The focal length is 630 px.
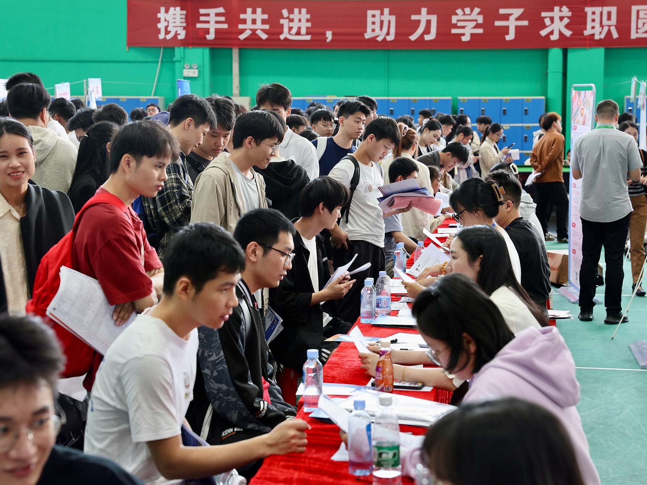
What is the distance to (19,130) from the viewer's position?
2.34m

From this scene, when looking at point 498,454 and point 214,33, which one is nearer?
point 498,454

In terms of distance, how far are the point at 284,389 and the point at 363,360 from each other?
33.6 inches

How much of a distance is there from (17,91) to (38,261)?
5.07 ft

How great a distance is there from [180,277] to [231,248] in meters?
0.14

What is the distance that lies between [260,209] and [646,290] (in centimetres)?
495

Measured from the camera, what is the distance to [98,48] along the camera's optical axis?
1196 centimetres

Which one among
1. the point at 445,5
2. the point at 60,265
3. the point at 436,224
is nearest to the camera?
the point at 60,265

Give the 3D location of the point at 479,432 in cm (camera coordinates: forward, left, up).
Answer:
(84, -21, -25)

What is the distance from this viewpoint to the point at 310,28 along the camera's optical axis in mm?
11390

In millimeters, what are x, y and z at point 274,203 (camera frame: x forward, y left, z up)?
(3686, 284, 226)

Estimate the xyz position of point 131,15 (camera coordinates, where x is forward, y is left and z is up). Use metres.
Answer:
(11.69, 3.54, 4.18)

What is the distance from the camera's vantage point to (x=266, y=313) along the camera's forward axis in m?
2.74

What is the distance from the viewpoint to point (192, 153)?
3.34 meters

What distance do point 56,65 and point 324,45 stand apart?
5.08 m

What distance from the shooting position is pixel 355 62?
38.6ft

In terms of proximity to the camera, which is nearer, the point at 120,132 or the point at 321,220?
the point at 120,132

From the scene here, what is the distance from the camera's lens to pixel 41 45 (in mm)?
11951

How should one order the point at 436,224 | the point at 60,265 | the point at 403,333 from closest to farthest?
1. the point at 60,265
2. the point at 403,333
3. the point at 436,224

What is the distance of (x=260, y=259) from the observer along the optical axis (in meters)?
2.20

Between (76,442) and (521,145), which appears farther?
(521,145)

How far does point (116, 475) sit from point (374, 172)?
10.3ft

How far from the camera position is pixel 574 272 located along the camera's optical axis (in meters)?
6.04
